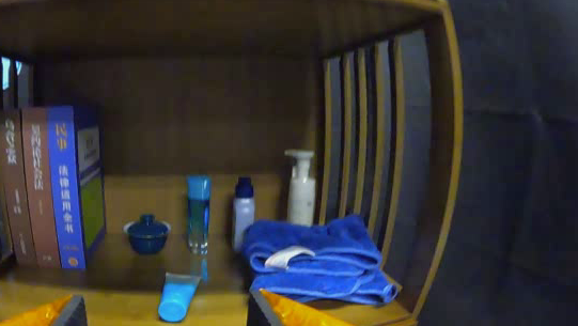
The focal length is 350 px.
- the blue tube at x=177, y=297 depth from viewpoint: 35.6 centimeters
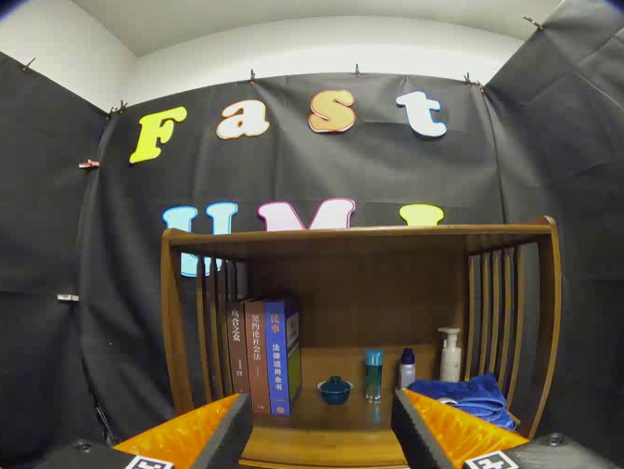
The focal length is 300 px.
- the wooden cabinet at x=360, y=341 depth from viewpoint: 67.6 centimeters
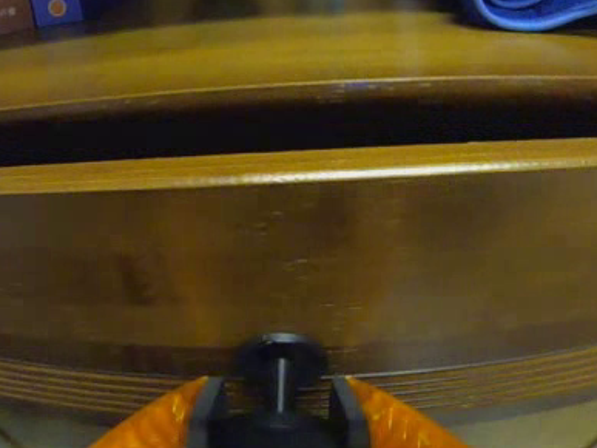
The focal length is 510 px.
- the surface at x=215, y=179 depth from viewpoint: 10.5 centimeters
